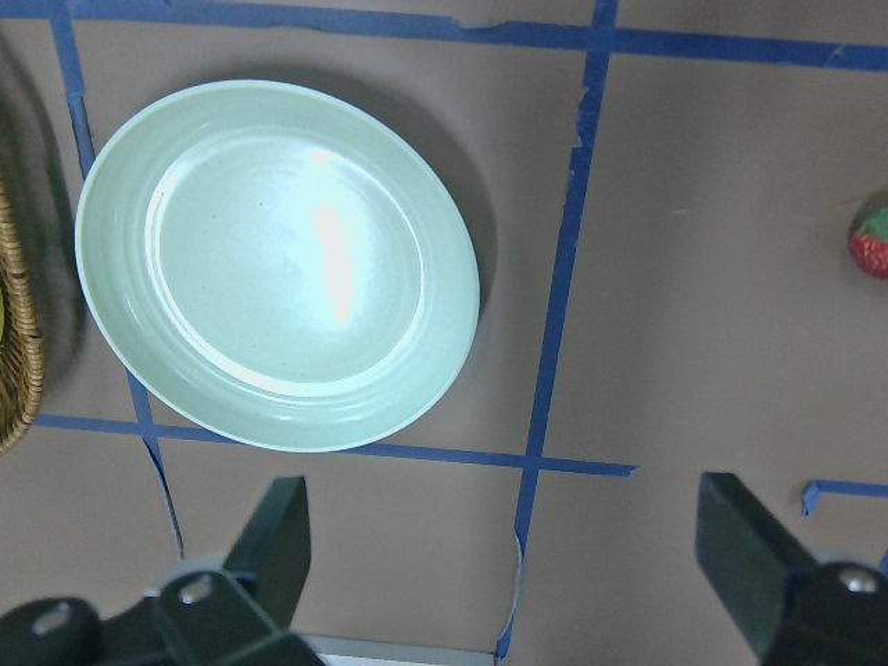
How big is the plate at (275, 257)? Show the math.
True span ≈ 19.2 cm
Opposite edges: (124, 126), (431, 405)
Span in pixels = sqrt((431 - 124)^2 + (405 - 126)^2) = 415 px
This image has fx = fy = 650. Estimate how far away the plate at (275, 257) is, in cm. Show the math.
Distance from the camera = focal length * true span / span in pixels = 650 * 19.2 / 415 = 30.1 cm
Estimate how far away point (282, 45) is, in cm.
28.2
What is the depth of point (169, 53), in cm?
28.7
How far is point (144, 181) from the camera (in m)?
0.30
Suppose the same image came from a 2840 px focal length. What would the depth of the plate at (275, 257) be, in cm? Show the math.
Distance from the camera = focal length * true span / span in pixels = 2840 * 19.2 / 415 = 131.4 cm
